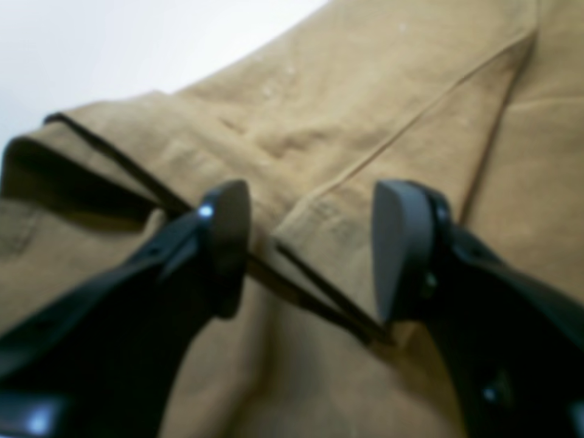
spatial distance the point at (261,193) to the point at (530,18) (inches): 7
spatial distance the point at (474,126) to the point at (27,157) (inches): 8
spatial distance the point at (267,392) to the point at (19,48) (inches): 10
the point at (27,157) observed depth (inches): 6
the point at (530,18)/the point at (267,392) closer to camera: point at (267,392)
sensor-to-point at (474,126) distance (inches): 5
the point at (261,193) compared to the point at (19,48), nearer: point at (261,193)
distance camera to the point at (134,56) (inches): 8
